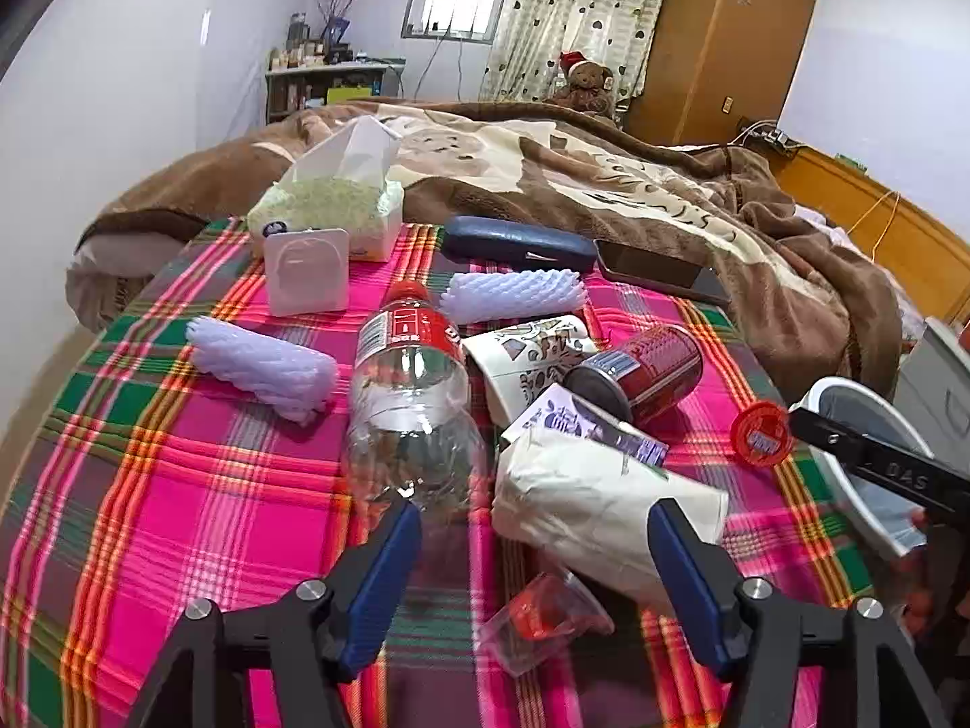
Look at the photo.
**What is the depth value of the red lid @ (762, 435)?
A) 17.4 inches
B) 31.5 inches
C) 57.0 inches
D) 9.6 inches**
D) 9.6 inches

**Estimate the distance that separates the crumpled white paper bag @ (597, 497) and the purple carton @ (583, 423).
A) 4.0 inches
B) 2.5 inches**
B) 2.5 inches

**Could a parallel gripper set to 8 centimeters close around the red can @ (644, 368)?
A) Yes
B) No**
A) Yes

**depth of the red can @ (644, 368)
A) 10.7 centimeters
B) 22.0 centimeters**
B) 22.0 centimeters

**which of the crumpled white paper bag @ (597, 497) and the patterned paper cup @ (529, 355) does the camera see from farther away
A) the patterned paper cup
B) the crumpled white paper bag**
A) the patterned paper cup

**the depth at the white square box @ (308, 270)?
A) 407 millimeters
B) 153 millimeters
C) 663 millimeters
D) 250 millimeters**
D) 250 millimeters

